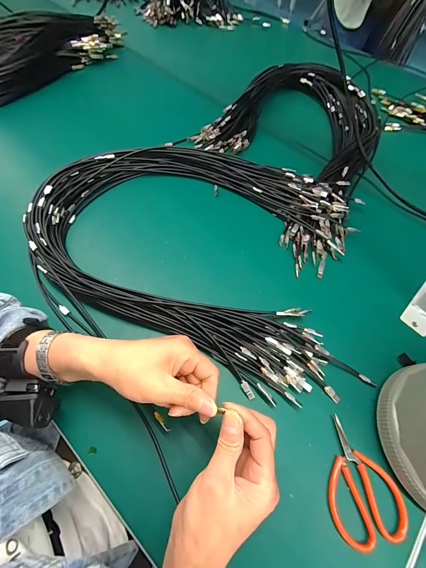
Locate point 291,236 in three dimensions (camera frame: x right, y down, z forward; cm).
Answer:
(13.1, -8.0, 43.8)

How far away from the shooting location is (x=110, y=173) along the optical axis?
47.5cm

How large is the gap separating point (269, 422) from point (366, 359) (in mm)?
217

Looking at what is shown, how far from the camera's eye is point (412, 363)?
0.34 m

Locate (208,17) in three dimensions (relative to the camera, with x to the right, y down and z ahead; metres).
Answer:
(-0.017, -0.888, 0.871)

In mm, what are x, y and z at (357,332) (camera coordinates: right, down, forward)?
(217, 73, 393)

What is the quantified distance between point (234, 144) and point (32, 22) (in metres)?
0.61

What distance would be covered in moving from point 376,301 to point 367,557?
0.986 feet

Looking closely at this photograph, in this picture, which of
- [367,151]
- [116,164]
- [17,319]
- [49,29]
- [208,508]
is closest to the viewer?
[208,508]

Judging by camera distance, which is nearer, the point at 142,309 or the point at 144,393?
the point at 144,393

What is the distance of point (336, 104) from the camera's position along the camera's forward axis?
0.65 metres

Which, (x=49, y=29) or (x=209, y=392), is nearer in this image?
(x=209, y=392)

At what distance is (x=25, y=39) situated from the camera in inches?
24.72

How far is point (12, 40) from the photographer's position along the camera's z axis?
62.2cm

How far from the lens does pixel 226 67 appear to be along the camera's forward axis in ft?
3.15

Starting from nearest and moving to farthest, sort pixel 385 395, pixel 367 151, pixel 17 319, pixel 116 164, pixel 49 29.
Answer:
pixel 17 319 → pixel 385 395 → pixel 116 164 → pixel 367 151 → pixel 49 29

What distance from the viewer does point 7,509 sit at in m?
0.20

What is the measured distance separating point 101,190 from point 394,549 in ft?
2.00

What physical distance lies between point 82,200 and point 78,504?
43.0 centimetres

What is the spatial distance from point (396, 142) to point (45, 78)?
842mm

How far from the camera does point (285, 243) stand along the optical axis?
43.4 centimetres

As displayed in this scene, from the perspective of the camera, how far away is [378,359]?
37.2 cm

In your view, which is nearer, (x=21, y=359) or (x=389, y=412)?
(x=21, y=359)
